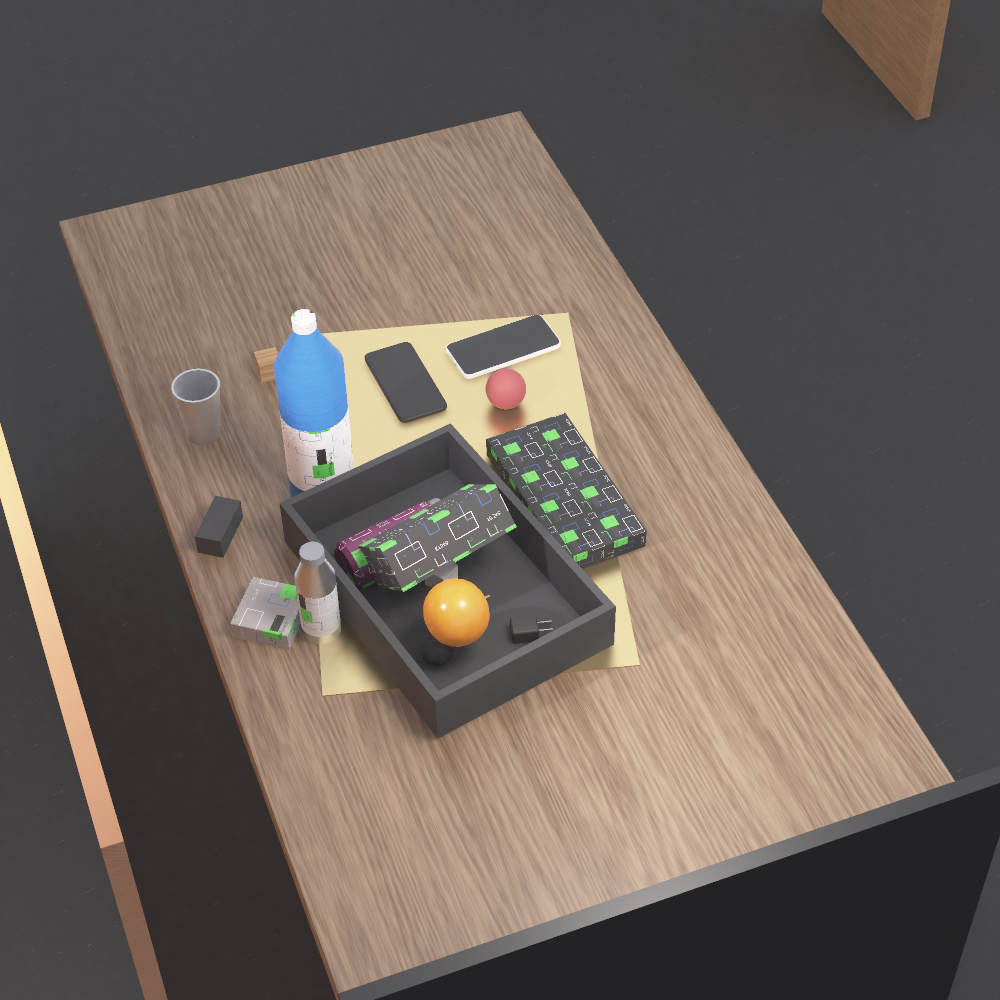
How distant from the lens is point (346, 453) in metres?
2.572

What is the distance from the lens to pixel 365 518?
2.613m

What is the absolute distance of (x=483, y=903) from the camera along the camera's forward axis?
7.292ft

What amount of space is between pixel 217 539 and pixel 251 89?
203.7 cm

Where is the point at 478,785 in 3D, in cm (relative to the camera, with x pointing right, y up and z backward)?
(-2.5, -33.7, -233.1)

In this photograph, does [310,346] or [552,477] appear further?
[552,477]

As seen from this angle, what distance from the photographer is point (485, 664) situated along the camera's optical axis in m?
2.446

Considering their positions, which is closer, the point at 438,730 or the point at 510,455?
the point at 438,730

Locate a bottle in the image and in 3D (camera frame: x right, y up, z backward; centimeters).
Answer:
(317,595), at (-22.2, -11.6, -240.5)

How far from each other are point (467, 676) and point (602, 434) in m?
0.515

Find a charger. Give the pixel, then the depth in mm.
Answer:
(527, 628), 2455 mm

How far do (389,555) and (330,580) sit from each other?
0.078m

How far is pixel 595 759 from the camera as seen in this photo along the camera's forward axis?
2.354 meters

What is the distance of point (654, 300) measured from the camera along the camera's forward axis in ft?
12.663

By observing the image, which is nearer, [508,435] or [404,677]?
[404,677]

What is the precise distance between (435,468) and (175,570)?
0.899 metres

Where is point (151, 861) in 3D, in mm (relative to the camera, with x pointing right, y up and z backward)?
(-531, -551, -3008)

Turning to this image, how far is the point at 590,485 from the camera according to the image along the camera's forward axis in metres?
2.609

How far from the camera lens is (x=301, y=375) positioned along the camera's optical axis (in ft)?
8.030
